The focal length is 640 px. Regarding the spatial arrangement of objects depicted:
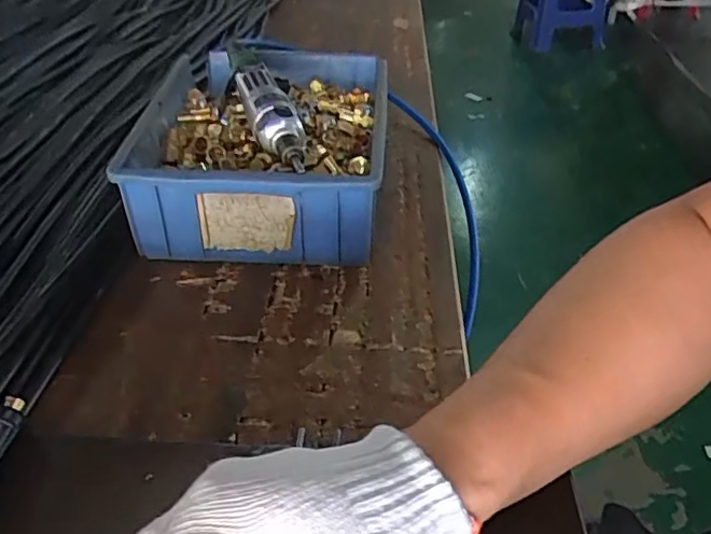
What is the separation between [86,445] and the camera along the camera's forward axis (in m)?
0.354

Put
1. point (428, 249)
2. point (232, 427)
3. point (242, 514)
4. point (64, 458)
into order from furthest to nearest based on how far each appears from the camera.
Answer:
point (428, 249)
point (232, 427)
point (64, 458)
point (242, 514)

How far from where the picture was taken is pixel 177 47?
0.881 m

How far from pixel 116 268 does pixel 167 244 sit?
4.4 cm

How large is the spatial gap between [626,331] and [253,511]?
0.654 feet

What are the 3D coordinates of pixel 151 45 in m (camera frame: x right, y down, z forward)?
(-0.276, -0.299, 0.862)

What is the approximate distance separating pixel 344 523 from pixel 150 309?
0.299 metres

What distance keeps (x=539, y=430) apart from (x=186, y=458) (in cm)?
18.8

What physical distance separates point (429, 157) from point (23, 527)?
0.509m

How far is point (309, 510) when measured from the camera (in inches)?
8.66

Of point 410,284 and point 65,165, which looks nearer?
point 410,284

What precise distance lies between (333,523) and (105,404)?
0.753 ft

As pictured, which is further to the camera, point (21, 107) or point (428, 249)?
point (21, 107)

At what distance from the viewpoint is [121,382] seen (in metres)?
0.413

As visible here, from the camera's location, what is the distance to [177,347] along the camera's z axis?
0.443 meters

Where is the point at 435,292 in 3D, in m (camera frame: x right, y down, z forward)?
(0.062, 0.020, 0.497)

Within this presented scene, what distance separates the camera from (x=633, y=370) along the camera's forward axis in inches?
12.25

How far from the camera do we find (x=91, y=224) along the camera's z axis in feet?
1.695

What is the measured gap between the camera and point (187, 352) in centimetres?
43.8

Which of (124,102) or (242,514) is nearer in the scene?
(242,514)

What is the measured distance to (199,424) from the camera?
0.388 m

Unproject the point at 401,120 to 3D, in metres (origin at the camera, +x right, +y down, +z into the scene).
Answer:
(0.054, -0.174, 0.754)

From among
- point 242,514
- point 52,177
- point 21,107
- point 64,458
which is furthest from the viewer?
point 21,107
